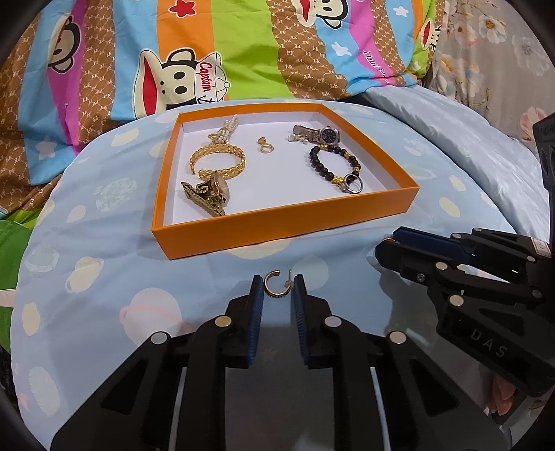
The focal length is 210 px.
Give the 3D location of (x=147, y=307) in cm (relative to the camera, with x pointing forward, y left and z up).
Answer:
(11.0, 8.2, -5.2)

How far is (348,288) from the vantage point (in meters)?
0.129

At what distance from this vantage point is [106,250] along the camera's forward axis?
0.131 m

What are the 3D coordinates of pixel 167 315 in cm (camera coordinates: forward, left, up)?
(10.9, 6.6, -5.4)

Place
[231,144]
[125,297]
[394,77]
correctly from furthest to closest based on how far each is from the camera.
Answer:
1. [394,77]
2. [231,144]
3. [125,297]

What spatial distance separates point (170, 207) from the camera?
0.505ft

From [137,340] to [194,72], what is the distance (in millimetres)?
480

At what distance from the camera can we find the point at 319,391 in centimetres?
8.7

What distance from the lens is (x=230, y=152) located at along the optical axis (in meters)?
0.221

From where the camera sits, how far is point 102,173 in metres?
0.194

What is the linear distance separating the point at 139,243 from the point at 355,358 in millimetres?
157

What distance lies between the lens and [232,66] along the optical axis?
0.373 m

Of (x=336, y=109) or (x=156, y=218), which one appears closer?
(x=156, y=218)

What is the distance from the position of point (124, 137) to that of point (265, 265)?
1.016 feet

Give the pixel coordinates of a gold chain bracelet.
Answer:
(219, 158)

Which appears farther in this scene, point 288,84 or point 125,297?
point 288,84

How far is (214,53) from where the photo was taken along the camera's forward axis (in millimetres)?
342

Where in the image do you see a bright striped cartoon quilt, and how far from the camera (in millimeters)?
(208, 52), 337 millimeters

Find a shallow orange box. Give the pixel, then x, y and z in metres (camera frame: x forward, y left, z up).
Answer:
(278, 229), at (0.140, 0.000, -0.003)

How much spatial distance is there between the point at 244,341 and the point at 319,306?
0.038 m
